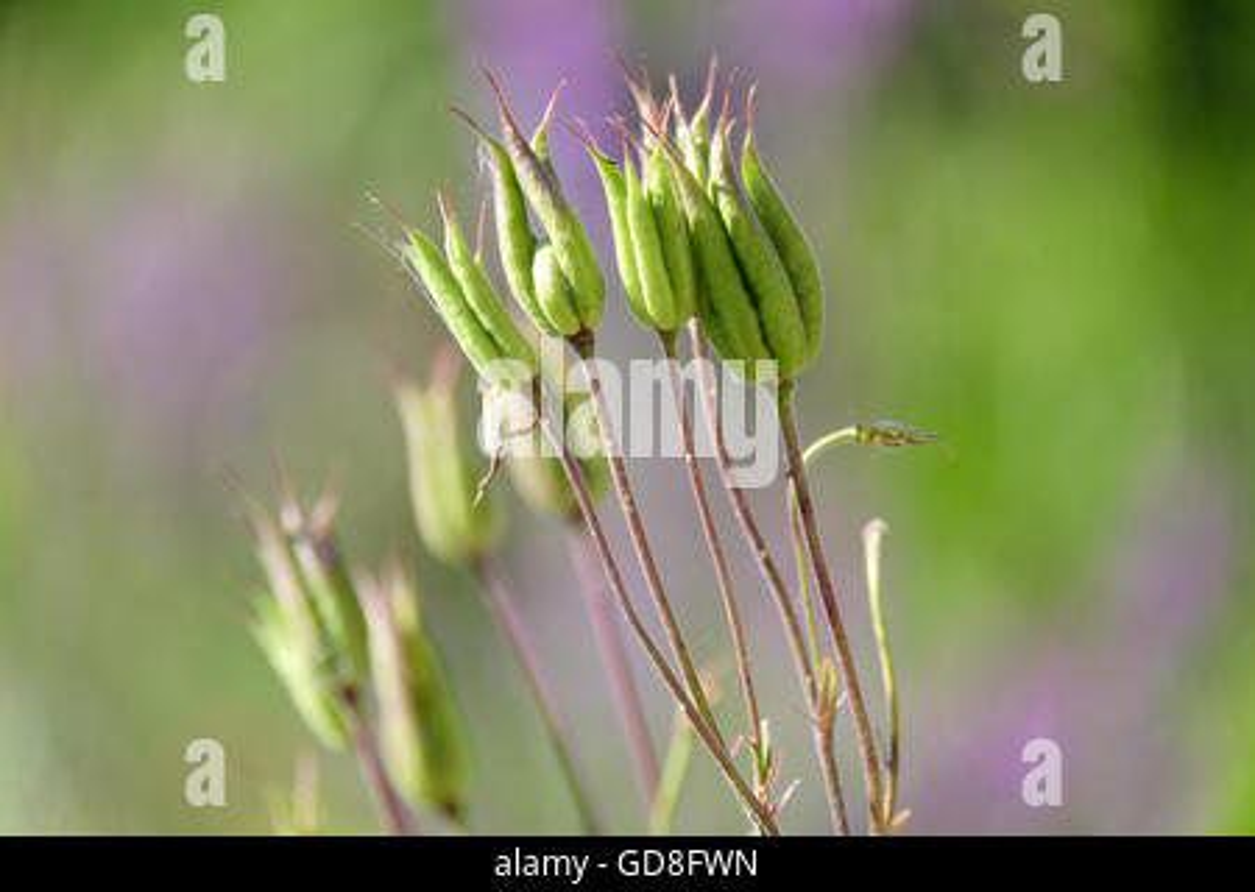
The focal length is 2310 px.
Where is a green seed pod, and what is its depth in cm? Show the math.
Location: (785, 238)
Edge pixels: (751, 87), (818, 349)
Span in the image = sqrt((818 - 751)^2 + (349 - 87)^2) = 270 px
Real span: about 2.4 cm
Depth = focal length * real span / span in the image = 2310 * 2.4 / 270 = 20.5 cm
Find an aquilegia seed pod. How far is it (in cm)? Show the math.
Location: (746, 249)
Edge pixels: (673, 85), (790, 377)
Span in the image = sqrt((790 - 673)^2 + (377 - 85)^2) = 315 px
Real span: about 2.8 cm
Depth = focal length * real span / span in the image = 2310 * 2.8 / 315 = 20.5 cm
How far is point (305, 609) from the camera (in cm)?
24.1
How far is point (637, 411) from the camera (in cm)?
23.7
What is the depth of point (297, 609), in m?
0.24
